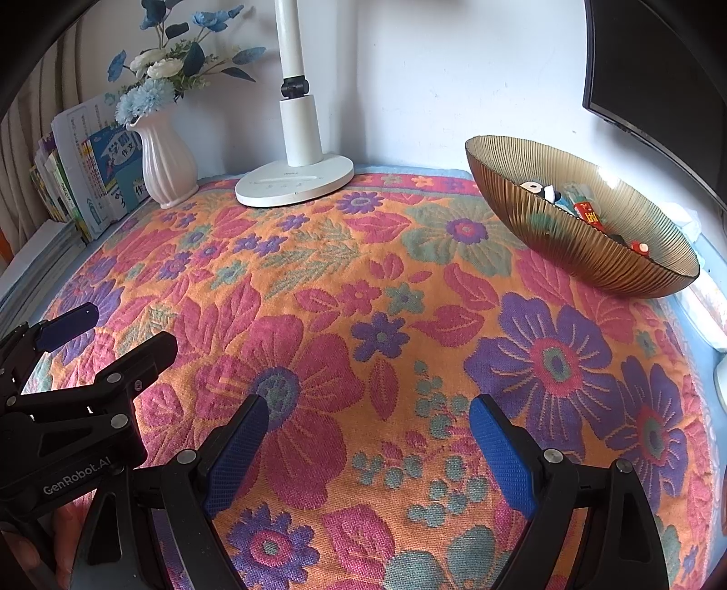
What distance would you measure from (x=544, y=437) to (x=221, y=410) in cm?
16.7

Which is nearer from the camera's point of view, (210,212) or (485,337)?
(485,337)

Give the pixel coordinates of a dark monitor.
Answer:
(654, 82)

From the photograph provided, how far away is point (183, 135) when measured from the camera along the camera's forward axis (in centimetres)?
37.1

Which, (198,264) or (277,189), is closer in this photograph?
(198,264)

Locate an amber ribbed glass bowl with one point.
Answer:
(586, 241)

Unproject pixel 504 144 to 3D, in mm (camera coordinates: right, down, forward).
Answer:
(165, -214, 256)

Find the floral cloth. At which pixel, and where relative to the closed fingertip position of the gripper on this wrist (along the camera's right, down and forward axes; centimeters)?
(364, 318), offset (-0.3, -3.9, 4.0)

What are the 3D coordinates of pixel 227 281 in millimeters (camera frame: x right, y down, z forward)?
(-108, -31, 197)

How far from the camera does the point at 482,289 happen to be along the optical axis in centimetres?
18.1

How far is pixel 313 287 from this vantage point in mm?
189

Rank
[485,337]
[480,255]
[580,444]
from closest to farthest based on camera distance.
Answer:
[580,444] → [485,337] → [480,255]

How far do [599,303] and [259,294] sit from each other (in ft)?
0.870

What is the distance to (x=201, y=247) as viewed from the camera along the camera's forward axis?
240 mm

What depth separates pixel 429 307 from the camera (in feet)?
0.566

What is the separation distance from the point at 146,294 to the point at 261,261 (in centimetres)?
12.1

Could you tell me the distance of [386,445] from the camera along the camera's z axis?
0.118 meters

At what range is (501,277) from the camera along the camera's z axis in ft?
0.620

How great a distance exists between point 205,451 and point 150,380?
58mm

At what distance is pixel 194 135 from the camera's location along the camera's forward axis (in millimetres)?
372
